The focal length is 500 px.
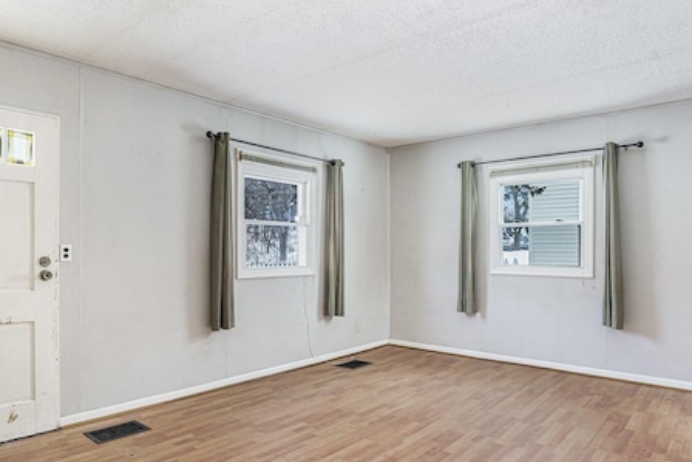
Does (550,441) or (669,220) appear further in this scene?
(669,220)

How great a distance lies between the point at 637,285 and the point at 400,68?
3.05 metres

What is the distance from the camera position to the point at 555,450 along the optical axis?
3.13m

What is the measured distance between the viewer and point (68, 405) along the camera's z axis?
3425 mm

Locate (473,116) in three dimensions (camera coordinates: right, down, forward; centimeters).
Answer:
(129, -115, 516)

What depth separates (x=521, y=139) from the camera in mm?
5544

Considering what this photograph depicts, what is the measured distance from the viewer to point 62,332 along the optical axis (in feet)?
11.2

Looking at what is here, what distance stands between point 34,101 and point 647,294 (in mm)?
5317

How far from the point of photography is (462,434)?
3.37 meters

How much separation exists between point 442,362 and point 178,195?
3332 millimetres

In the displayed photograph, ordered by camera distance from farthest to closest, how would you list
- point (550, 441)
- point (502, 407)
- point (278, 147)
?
1. point (278, 147)
2. point (502, 407)
3. point (550, 441)

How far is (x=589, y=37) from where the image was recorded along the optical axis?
330 cm

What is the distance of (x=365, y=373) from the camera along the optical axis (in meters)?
5.04

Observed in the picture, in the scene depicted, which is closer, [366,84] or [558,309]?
[366,84]

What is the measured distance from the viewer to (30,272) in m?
3.29

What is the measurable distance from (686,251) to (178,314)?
14.7 ft

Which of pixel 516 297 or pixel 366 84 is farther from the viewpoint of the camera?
pixel 516 297

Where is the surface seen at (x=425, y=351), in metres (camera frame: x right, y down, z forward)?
(0.97, 1.48, 6.08)

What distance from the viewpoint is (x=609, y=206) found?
481 cm

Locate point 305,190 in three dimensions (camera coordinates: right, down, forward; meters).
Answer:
(-0.45, -0.43, 5.45)

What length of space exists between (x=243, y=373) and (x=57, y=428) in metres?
1.65

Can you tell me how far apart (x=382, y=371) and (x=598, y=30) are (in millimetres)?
3504

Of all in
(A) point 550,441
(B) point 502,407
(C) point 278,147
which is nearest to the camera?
(A) point 550,441
